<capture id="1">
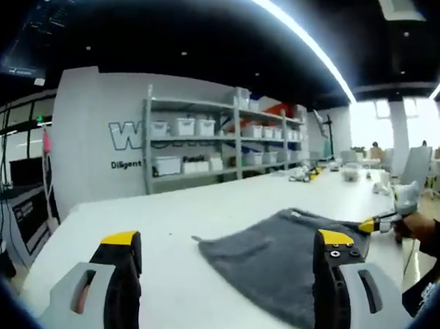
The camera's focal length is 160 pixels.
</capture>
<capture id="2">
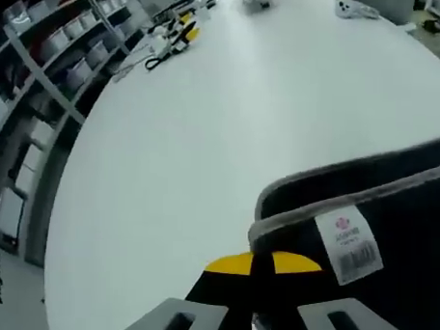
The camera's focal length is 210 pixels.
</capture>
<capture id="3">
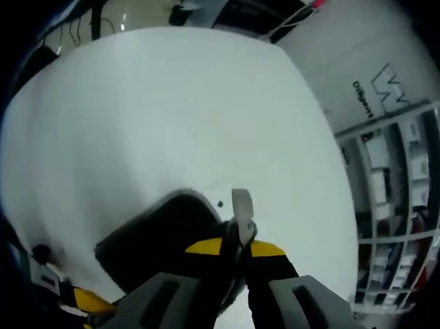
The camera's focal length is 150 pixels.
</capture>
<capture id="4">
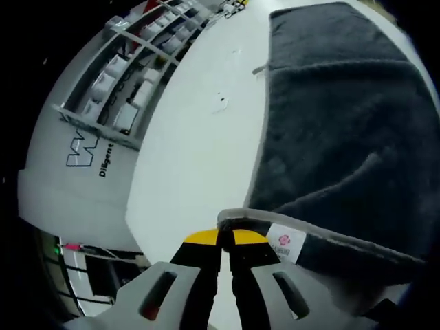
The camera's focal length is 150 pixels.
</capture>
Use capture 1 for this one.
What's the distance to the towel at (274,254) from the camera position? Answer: approx. 0.29m
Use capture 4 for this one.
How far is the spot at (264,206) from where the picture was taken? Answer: approx. 0.17m
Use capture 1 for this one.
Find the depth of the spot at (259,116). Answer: approx. 3.28m
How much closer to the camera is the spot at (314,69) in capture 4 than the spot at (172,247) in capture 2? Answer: 0.09m
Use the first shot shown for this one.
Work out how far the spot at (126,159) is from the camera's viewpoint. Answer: approx. 2.24m
